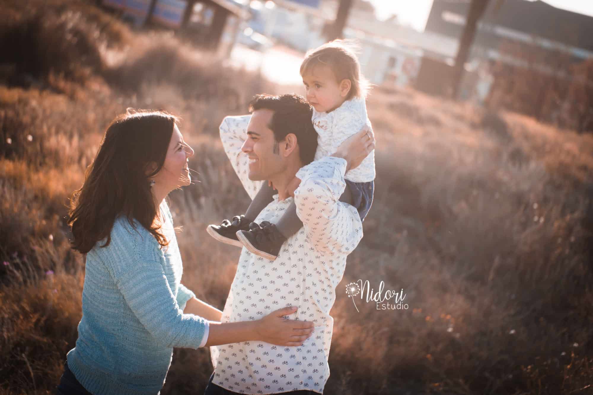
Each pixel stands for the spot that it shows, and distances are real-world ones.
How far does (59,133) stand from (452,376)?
5.37m

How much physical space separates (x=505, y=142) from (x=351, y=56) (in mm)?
9989

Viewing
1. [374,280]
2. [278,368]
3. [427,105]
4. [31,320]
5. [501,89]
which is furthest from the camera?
[501,89]

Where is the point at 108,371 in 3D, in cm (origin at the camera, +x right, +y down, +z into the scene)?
(-79, 73, 198)

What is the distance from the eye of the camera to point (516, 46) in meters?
22.6

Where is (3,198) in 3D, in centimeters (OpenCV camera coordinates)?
(-266, 1, 425)

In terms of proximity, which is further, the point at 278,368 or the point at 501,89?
the point at 501,89

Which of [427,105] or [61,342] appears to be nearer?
[61,342]

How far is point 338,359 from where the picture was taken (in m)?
3.62

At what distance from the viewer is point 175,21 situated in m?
20.9

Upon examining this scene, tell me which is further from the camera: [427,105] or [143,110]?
[427,105]

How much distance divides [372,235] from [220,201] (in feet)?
6.68

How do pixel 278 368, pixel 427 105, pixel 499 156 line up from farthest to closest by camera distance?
pixel 427 105, pixel 499 156, pixel 278 368

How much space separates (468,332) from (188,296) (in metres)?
2.94

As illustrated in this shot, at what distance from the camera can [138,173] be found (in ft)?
6.42

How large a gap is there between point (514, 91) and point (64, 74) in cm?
1749

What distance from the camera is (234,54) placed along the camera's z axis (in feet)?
77.4

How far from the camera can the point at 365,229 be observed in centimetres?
623

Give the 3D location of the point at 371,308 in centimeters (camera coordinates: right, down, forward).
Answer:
(69, 102, 432)

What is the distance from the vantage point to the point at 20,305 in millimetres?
3309

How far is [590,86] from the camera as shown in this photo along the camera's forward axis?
16.2 meters

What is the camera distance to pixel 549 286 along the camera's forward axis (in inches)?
210

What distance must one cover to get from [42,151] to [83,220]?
14.7 feet
